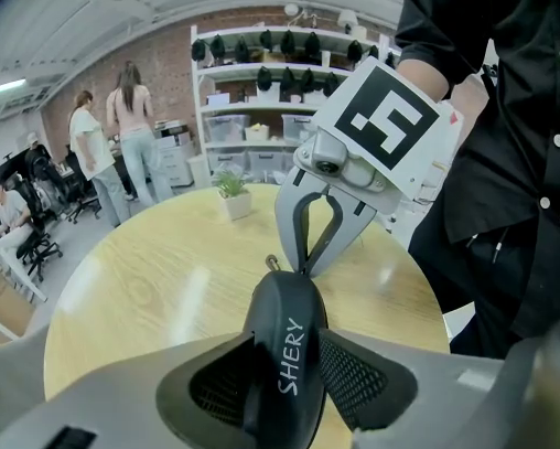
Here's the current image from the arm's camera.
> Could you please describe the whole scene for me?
A gripper in the foreground is holding a dark object with white lettering over a round wooden table, while a second gripper bearing a black-and-white square marker reaches toward it. A person in dark clothing stands at the right. Behind the table are white shelves with storage bins and, on the left, other people in a bright workspace.
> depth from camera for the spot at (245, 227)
From the viewpoint of this photo, the spot at (245, 227) is 27.5 cm away.
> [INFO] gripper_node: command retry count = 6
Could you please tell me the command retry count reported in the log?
It is 6.
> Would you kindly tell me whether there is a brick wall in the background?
Yes, there is a brick wall at the back of the room.
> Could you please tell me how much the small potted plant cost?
I'm afraid I can't tell the plant's price from a photo.
